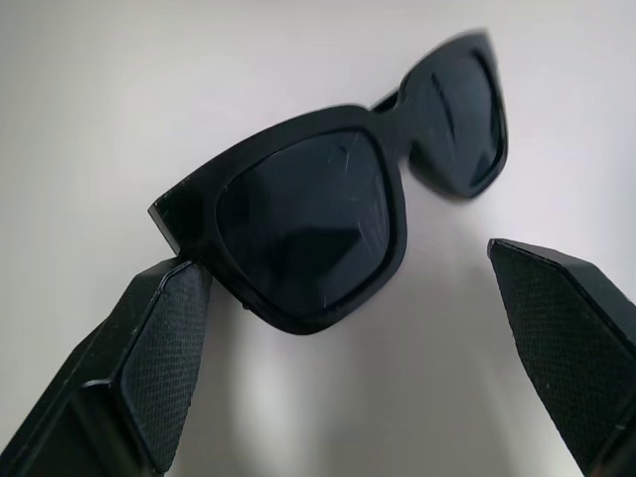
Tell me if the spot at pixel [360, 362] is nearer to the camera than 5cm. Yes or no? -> no
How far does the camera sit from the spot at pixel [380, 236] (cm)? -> It's roughly 10.9cm from the lens.
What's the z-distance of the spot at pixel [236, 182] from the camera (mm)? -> It's roughly 92mm from the lens.
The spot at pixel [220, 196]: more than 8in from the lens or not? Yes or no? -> no
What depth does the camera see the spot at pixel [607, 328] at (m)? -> Estimated at 0.060m.
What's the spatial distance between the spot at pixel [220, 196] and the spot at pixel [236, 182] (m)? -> 0.005m
